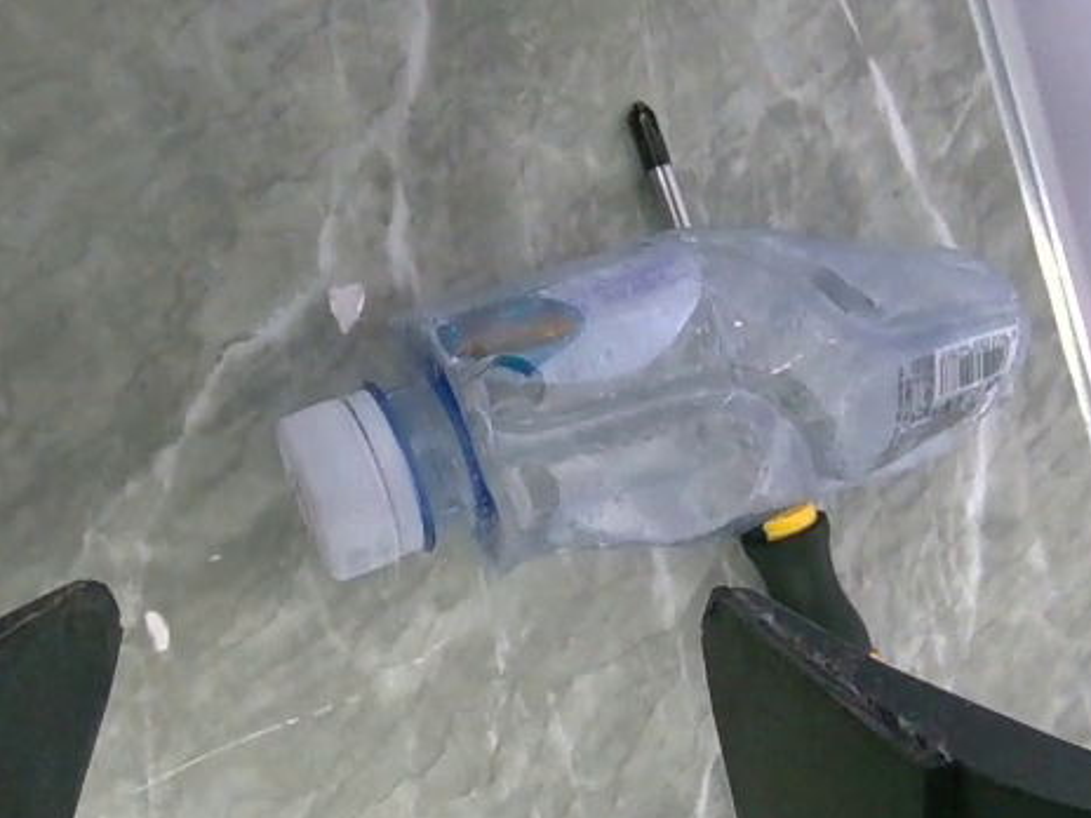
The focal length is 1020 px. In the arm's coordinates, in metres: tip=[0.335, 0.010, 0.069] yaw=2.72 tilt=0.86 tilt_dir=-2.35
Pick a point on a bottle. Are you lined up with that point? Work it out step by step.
Bottle: pixel (711, 374)
Where the gripper would land if lowered vertically: (345, 574)
Gap right in the picture ≈ 0.074 m
Gap up in the picture ≈ 0.036 m
Picture right, in the arm's axes = (cos(yaw), sin(yaw)) = (cos(2.72), sin(2.72)) = (-0.912, 0.409)
Picture up, in the arm's axes = (-sin(yaw), cos(yaw)) = (-0.409, -0.912)
Move = gap right × picture right + gap up × picture up = 0.074 × (-0.912, 0.409) + 0.036 × (-0.409, -0.912) = (-0.082, -0.003) m
Goal = tip + move = (0.335, 0.010) + (-0.082, -0.003) = (0.253, 0.007) m
Length of the move = √((-0.082)² + (-0.003)²) = 0.082 m
Lined up (within 0.02 m)? 0.082 ≥ 0.02, so no
